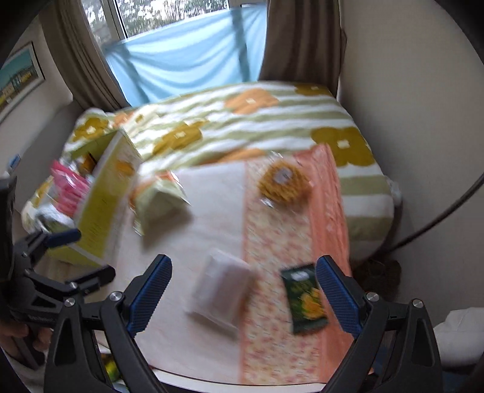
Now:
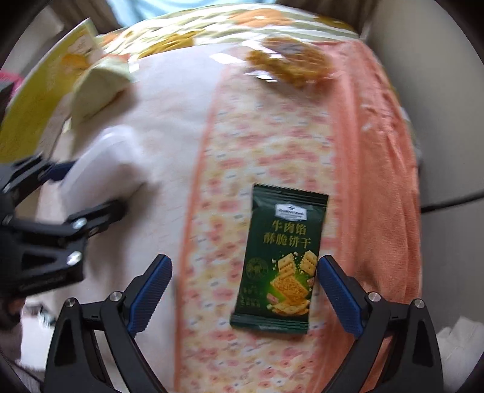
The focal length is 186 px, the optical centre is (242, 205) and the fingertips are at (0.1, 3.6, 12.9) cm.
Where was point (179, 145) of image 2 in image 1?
[231, 250]
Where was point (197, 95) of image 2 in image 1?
[233, 216]
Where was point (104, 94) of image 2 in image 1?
[164, 208]
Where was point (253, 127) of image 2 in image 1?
[268, 236]
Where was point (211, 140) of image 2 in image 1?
[248, 244]
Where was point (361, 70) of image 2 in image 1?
[327, 181]
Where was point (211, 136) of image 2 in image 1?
[247, 242]
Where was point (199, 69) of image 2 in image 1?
[229, 195]
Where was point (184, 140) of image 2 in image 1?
[233, 247]
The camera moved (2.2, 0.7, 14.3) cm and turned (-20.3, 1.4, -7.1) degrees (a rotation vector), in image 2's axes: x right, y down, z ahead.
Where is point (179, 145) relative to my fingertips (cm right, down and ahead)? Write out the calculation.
Match in image 1: (231, 250)
Lens distortion: too large to triangulate
Depth by eye ≈ 11.9 cm
Right of the camera ≈ -4.4 cm
Down from the camera ≈ -4.2 cm
Offset = (right, down, depth) − fingertips = (-4.4, -4.2, 11.9) − (0.1, 3.6, 12.9) = (-4.5, -7.8, -1.0) cm
Would the fingertips close on that exact spot? no
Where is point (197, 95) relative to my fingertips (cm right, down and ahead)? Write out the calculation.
Match in image 1: (233, 216)
Lens distortion: too large to triangulate
Depth by eye ≈ 13.1 cm
Right of the camera ≈ -3.7 cm
Down from the camera ≈ -9.1 cm
Offset = (right, down, depth) − fingertips = (-3.7, -9.1, 13.1) − (0.1, 3.6, 12.9) = (-3.8, -12.7, 0.2) cm
Would the fingertips close on that exact spot? no
